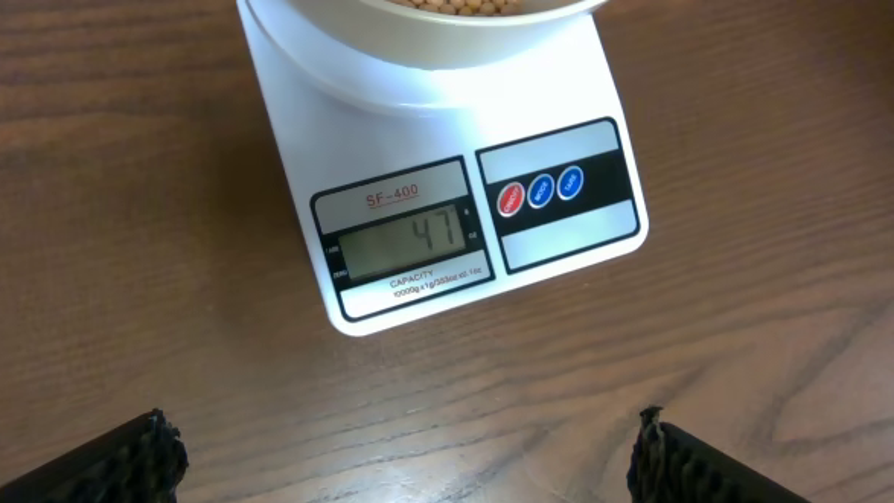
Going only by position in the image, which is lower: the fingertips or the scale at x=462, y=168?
the fingertips
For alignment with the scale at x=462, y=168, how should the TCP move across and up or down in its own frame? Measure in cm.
right by 2.3 cm, up by 2.0 cm
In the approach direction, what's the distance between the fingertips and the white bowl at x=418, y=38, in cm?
8.5 cm
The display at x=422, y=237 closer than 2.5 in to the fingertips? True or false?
false
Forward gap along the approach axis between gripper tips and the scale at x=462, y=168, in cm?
13.8 cm
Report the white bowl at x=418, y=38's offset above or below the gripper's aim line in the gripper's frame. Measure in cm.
up by 7.1 cm
